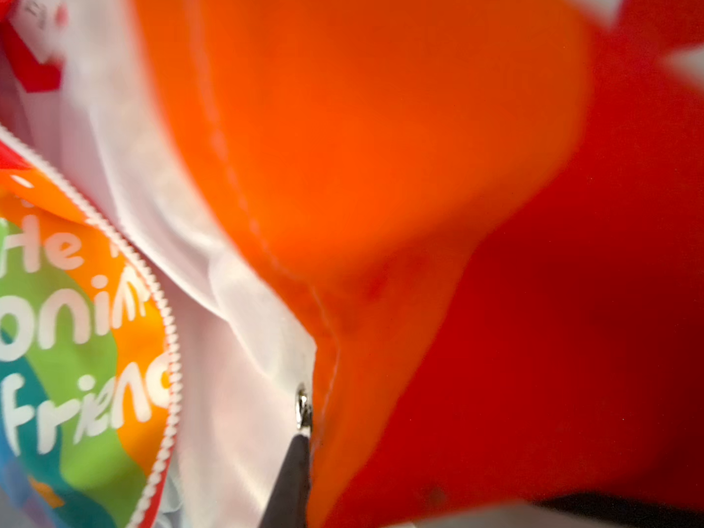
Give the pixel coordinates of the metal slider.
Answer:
[302, 406]

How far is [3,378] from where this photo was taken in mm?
136

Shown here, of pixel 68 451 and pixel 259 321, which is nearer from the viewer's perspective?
pixel 259 321

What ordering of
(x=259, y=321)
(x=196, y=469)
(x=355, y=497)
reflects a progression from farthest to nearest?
1. (x=196, y=469)
2. (x=259, y=321)
3. (x=355, y=497)

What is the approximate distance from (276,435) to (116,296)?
10.5cm

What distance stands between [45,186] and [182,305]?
8.1 cm

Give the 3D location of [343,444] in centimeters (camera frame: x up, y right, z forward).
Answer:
(-4.2, -0.2, 8.2)

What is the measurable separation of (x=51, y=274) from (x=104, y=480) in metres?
0.095

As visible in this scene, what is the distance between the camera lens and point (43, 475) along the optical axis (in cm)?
13.8

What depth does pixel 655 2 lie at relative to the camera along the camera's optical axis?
7.9 cm

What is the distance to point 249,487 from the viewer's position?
0.451ft

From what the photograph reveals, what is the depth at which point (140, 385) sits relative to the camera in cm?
13.8

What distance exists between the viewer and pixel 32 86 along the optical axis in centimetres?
16.1

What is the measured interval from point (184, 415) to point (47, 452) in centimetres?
7.0

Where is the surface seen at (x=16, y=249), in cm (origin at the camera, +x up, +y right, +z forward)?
(0.6, -16.1, 14.1)

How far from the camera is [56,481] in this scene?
13.9 cm

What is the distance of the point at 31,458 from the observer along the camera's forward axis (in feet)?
0.452

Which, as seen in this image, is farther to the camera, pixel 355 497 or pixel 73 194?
pixel 73 194
